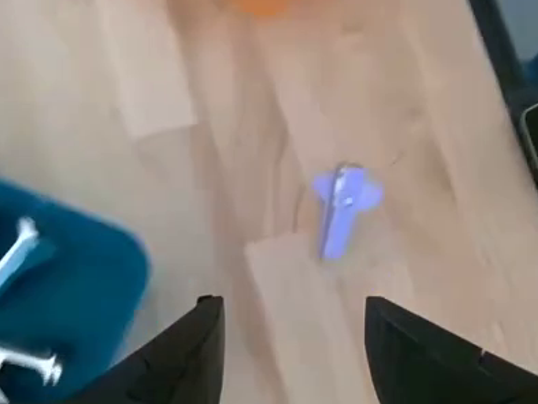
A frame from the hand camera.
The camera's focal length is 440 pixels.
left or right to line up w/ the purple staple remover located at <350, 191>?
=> Right.
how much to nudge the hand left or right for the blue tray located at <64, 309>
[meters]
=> Left: 0.116 meters.
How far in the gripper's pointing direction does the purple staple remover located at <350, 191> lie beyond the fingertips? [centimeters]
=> Approximately 13.2 centimeters.
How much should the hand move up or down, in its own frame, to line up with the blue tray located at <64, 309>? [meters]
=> Down: 0.061 meters.
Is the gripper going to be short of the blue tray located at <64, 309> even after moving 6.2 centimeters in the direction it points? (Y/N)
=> Y.
